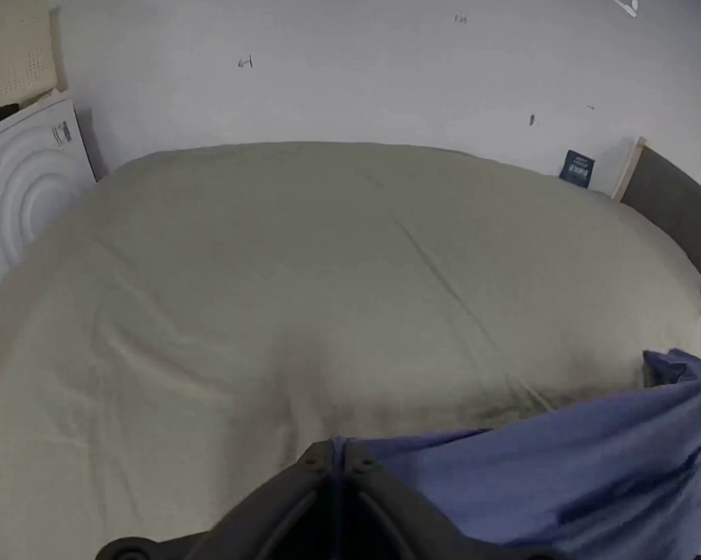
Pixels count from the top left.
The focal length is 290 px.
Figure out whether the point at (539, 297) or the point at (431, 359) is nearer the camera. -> point at (431, 359)
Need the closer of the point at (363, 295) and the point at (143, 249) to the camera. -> point at (363, 295)
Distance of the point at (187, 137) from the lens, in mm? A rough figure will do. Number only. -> 852
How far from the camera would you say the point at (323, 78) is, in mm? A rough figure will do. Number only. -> 785
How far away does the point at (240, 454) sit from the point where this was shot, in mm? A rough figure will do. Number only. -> 186
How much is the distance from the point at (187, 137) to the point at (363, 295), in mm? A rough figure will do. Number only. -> 942
